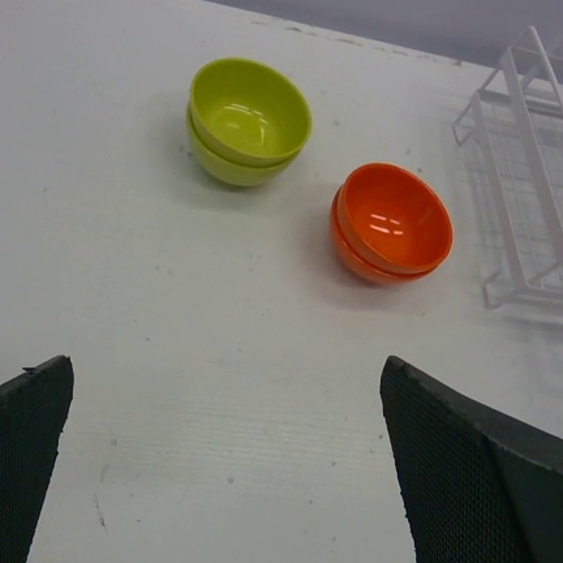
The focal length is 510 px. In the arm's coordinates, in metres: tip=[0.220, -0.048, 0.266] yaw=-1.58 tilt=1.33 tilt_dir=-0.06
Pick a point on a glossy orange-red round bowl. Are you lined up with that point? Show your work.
Glossy orange-red round bowl: pixel (349, 258)
Spot straight below the gripper: (157, 501)
Offset right in the picture ≈ 0.146 m
Offset up in the picture ≈ 0.199 m
Picture right, in the arm's axes = (cos(yaw), sin(yaw)) = (cos(-1.58), sin(-1.58)) = (-0.009, -1.000)
Picture up, in the arm's axes = (-sin(yaw), cos(yaw)) = (1.000, -0.009)
Move = offset right × picture right + offset up × picture up = 0.146 × (-0.009, -1.000) + 0.199 × (1.000, -0.009) = (0.198, -0.148) m
Goal = tip + move = (0.220, -0.048) + (0.198, -0.148) = (0.418, -0.196) m
Distance to move = √(0.198² + (-0.148)²) = 0.247 m
Lined up (within 0.02 m)? 0.247 ≥ 0.02, so no
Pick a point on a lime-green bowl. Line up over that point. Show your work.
Lime-green bowl: pixel (250, 115)
Spot straight below the gripper: (157, 501)
Offset right in the picture ≈ 0.057 m
Offset up in the picture ≈ 0.354 m
Picture right, in the arm's axes = (cos(yaw), sin(yaw)) = (cos(-1.58), sin(-1.58)) = (-0.009, -1.000)
Picture up, in the arm's axes = (-sin(yaw), cos(yaw)) = (1.000, -0.009)
Move = offset right × picture right + offset up × picture up = 0.057 × (-0.009, -1.000) + 0.354 × (1.000, -0.009) = (0.353, -0.060) m
Goal = tip + move = (0.220, -0.048) + (0.353, -0.060) = (0.573, -0.108) m
Distance to move = √(0.353² + (-0.060)²) = 0.358 m
Already lined up (within 0.02 m)? 0.358 ≥ 0.02, so no
